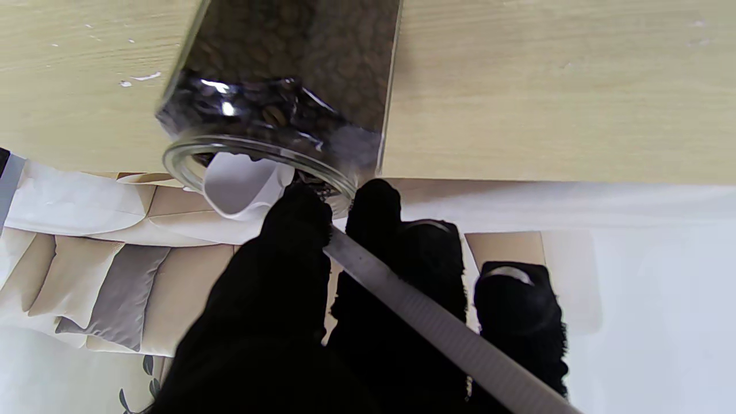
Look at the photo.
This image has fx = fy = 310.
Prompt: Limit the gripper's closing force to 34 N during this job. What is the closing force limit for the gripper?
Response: The closing force limit is 34 N.

Prompt: Distance to the spot at pixel [499, 50] exceeds distance to the white scoop at [244, 187] by how much (cm)? Tell me briefly.
Response: Roughly 8.9 centimeters.

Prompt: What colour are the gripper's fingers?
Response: Black

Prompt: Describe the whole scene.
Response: A clear jar of dark coffee beans lies across the top of the view against a light wood-look surface. Black gripper fingers hold a white scoop with its bowl at the jar's open mouth. A beige sofa with cushions is in the background.

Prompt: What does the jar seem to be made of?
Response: Clear glass or clear plastic

